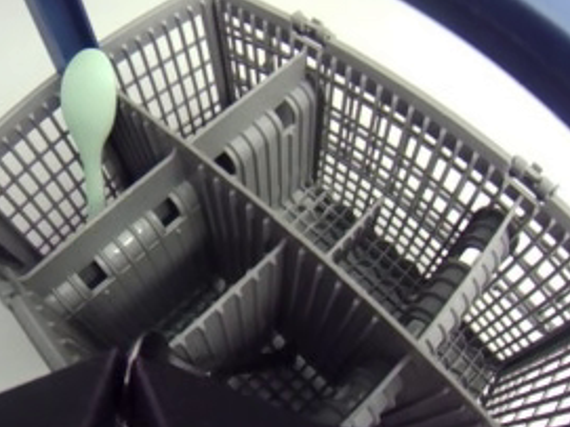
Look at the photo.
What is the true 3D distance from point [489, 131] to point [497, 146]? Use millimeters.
172 millimeters
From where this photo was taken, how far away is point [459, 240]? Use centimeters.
17.6 centimeters
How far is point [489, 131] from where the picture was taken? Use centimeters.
31.1 centimeters
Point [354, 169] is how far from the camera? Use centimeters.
22.2 centimeters
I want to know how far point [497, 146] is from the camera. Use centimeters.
15.7 centimeters
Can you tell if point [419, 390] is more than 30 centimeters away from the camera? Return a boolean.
false
